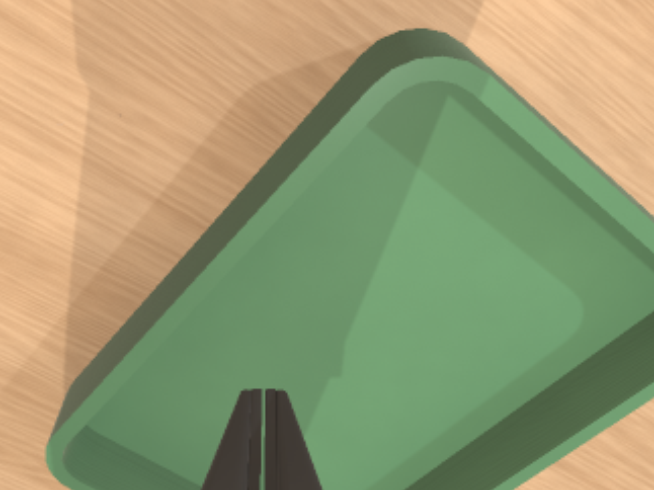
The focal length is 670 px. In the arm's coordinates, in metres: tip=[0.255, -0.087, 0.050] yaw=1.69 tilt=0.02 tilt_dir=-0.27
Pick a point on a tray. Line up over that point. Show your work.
Tray: at (397, 314)
Going straight down, the gripper lands at: (269, 219)
Gap right in the picture: about 0.050 m
Gap up in the picture: about -0.055 m
Picture right, in the arm's axes = (cos(yaw), sin(yaw)) = (cos(1.69), sin(1.69)) = (-0.119, 0.993)
Picture up, in the arm's axes = (-sin(yaw), cos(yaw)) = (-0.993, -0.119)
Move = gap right * picture right + gap up * picture up = 0.050 * (-0.119, 0.993) + (-0.055) * (-0.993, -0.119) = (0.049, 0.056) m
New position = tip + move = (0.255, -0.087) + (0.049, 0.056) = (0.304, -0.031) m
Distance to move = sqrt(0.049^2 + 0.056^2) = 0.074 m
Already lined up (within 0.02 m)? 0.074 >= 0.02, so no
